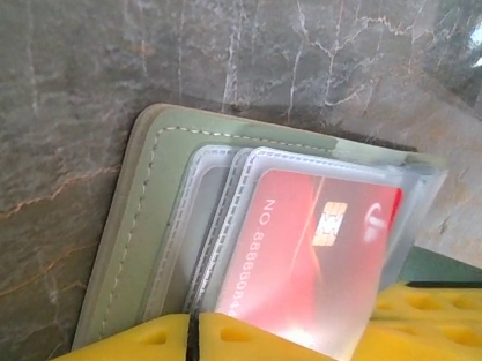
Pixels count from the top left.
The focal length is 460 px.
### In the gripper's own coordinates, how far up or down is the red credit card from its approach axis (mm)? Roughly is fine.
up 11 mm

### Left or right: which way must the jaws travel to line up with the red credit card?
right

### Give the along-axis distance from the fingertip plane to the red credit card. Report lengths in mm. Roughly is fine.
about 14 mm

